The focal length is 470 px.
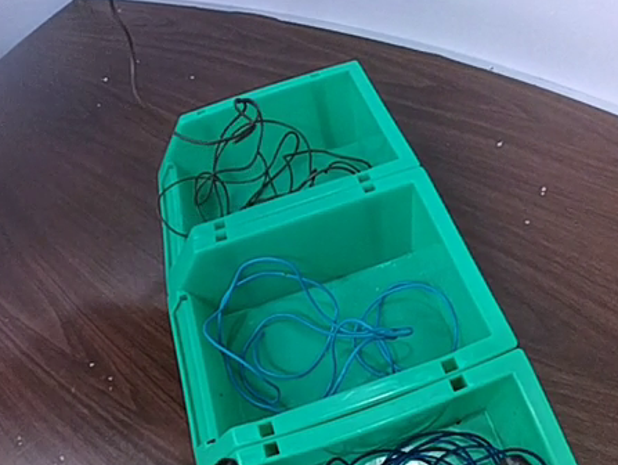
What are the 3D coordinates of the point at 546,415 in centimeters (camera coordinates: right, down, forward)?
(10.3, 8.2, 17.7)

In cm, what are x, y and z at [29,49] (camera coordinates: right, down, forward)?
(-49.8, -31.5, 68.5)

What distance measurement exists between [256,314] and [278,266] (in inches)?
1.91

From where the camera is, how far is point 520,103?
1.295ft

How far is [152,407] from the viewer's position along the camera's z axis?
0.296 m

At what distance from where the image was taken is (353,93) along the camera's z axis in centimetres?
34.0

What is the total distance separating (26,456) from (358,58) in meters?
0.477

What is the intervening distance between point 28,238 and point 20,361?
0.132 m

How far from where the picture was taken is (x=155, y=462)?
274 mm

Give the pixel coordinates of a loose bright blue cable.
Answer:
(329, 327)

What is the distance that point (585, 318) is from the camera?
27.3 centimetres

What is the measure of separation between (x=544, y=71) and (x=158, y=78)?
0.432m

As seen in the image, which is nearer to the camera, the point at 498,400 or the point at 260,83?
the point at 498,400

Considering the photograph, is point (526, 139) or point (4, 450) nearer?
point (4, 450)

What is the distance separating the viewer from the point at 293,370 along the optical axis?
29.4cm

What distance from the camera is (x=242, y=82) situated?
48.0 centimetres

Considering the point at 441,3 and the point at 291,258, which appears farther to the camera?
the point at 441,3

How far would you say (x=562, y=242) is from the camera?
1.012 feet
